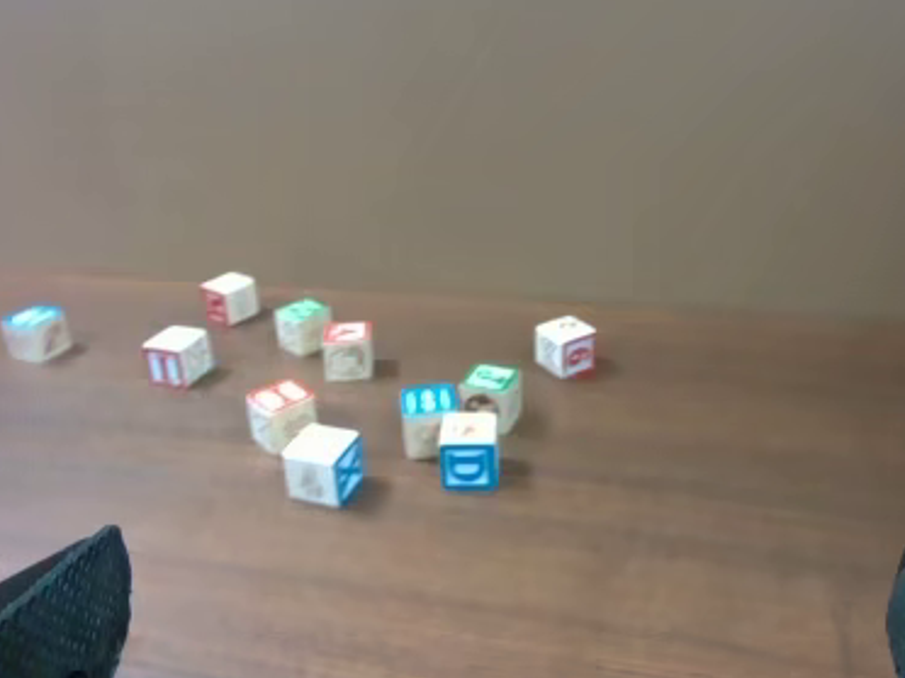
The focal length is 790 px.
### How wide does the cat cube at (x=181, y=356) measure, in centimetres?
My estimate is 4.3 cm.

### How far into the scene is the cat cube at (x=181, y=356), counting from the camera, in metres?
It's 0.525 m away.

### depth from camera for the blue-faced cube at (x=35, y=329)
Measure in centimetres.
Estimated at 56.3 cm.

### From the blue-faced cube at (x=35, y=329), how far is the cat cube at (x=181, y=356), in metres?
Around 0.129 m, point to point.

